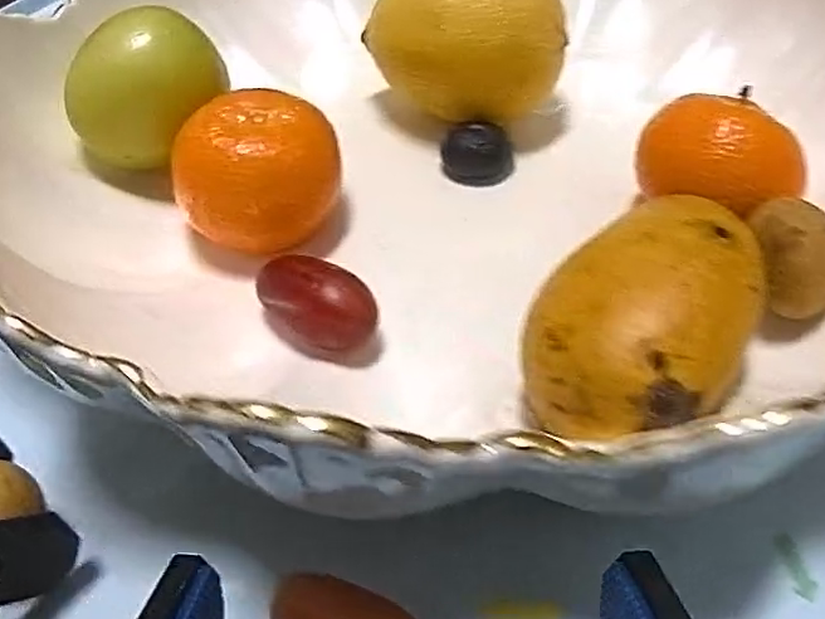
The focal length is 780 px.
Question: Real dimensions only: which is smaller, the lemon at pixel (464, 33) or the red oblong fruit at pixel (318, 300)?
Answer: The red oblong fruit

Question: Where the white scalloped bowl at pixel (87, 277) is the reference, is the mango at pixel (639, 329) right or left of it in the photo?
Answer: Right

Question: What should the robot do to move the mango at pixel (639, 329) to where the red oblong fruit at pixel (318, 300) is? Give the distances along the camera's left/right, up/down and forward/back. Measure in millimeters.
Answer: Left: 60 mm, up: 8 mm, forward: 39 mm

Question: The red oblong fruit at pixel (318, 300) is the destination. Which way should the lemon be pushed: left or right?
Answer: Left

Question: Answer farther or closer: relative to the camera, which way must the lemon move to reach the mango?
Answer: Closer

